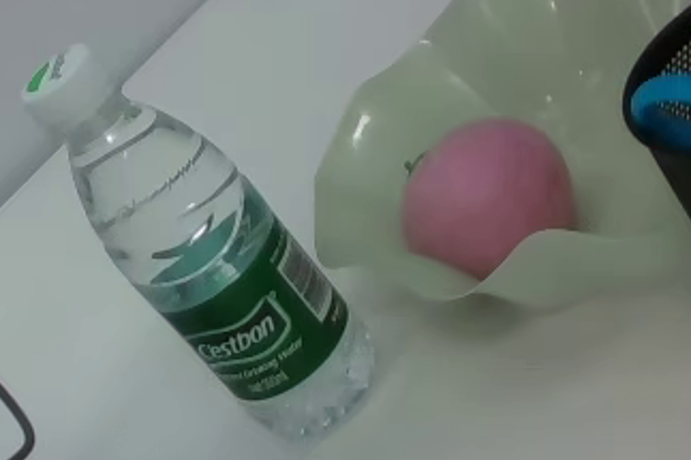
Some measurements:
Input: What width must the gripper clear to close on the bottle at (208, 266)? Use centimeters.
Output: 5.9 centimeters.
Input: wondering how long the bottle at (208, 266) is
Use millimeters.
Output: 180 millimeters.
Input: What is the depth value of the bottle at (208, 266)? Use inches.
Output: 18.6 inches.
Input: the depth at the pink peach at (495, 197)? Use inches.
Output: 18.7 inches.
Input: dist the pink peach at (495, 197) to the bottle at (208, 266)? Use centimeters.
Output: 10.8 centimeters.
